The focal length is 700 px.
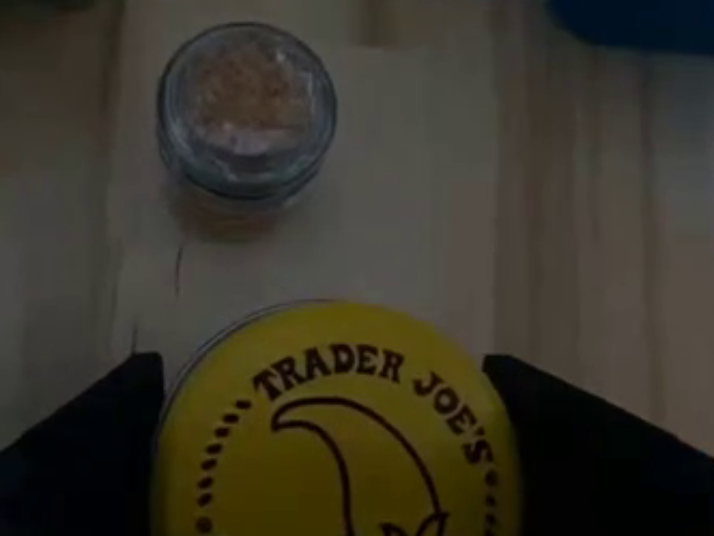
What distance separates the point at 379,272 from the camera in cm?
20.4

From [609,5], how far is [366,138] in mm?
78

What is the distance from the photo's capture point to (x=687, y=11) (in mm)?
208

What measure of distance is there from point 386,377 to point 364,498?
0.014m

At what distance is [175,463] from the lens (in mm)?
76

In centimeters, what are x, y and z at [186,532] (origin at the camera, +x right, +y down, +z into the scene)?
(-1.9, 2.9, 7.4)

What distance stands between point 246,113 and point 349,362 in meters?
0.076

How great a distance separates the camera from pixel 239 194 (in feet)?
0.489

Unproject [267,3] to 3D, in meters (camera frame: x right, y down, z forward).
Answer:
(-0.027, -0.080, 0.209)

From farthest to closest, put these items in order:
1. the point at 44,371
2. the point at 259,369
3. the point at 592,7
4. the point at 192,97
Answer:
the point at 592,7 > the point at 44,371 > the point at 192,97 > the point at 259,369

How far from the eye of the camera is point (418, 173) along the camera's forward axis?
0.695 ft

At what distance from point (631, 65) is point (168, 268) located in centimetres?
16.1

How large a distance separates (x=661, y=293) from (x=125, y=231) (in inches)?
6.35

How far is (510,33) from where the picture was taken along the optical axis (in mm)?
228

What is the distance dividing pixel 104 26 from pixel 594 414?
173mm

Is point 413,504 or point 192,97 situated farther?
point 192,97

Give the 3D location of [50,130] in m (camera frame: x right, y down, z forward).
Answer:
(-0.086, -0.039, 0.187)

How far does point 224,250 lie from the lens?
7.61 inches

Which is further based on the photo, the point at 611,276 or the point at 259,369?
the point at 611,276

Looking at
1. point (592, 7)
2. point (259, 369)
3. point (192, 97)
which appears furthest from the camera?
point (592, 7)

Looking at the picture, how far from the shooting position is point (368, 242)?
0.204 meters

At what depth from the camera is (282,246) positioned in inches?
7.78
